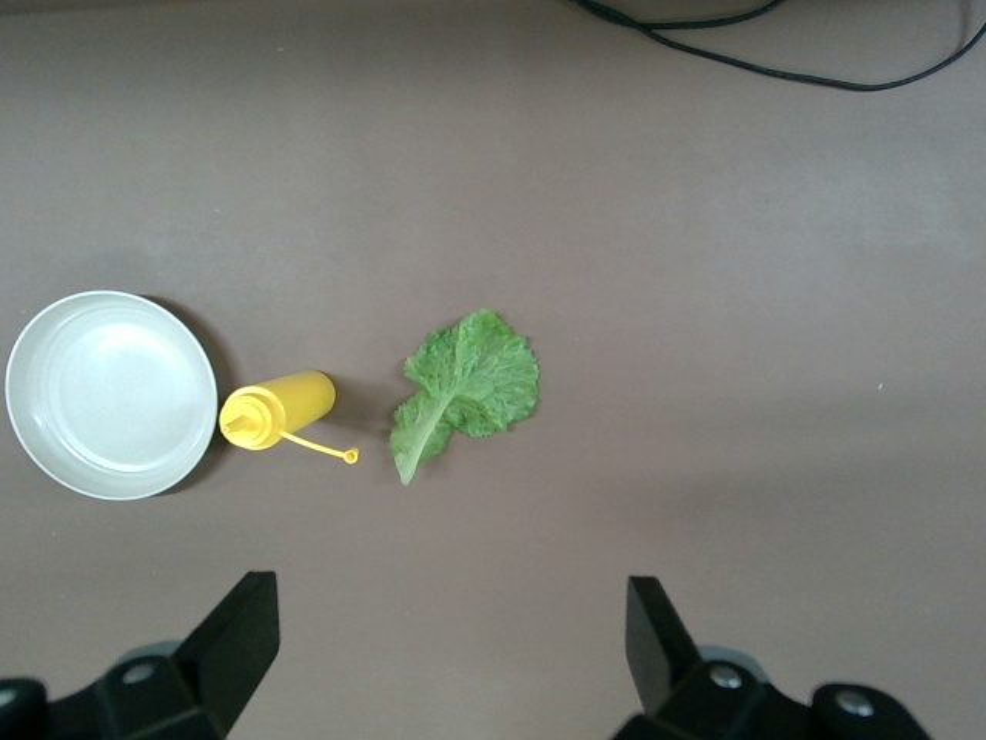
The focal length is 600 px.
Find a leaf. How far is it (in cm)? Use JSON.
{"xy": [473, 370], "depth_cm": 55.3}
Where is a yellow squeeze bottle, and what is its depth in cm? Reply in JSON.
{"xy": [262, 415], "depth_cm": 42.6}
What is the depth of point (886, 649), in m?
0.596
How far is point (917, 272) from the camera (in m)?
0.554
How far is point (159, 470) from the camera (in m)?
0.572
